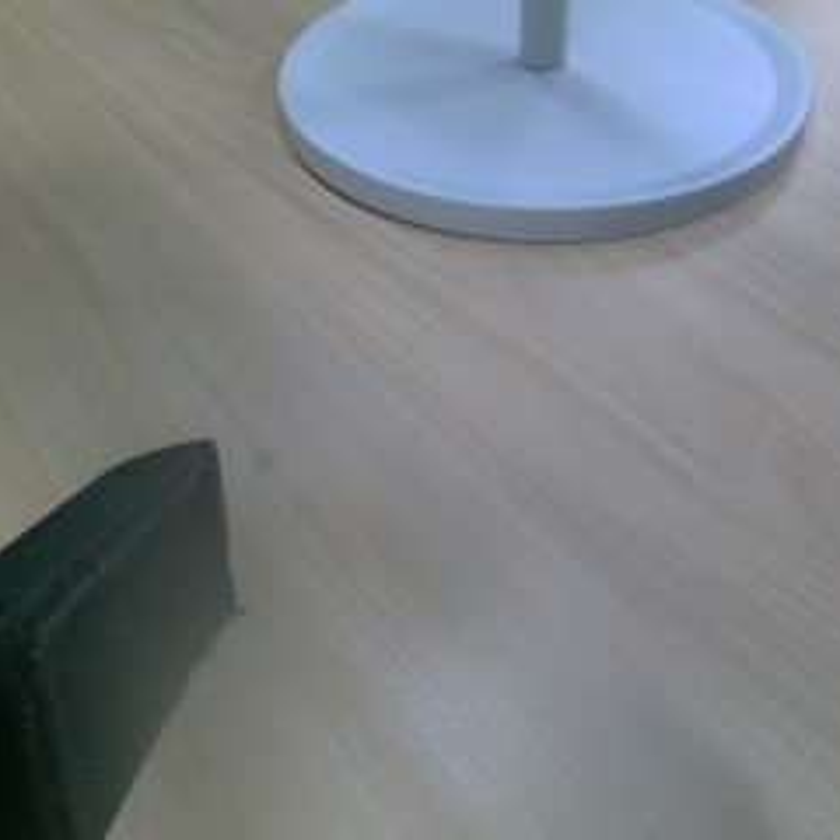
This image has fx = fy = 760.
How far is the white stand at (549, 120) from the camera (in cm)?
27.3
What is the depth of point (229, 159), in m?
0.278
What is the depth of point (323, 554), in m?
0.171
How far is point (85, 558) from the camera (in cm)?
6.7
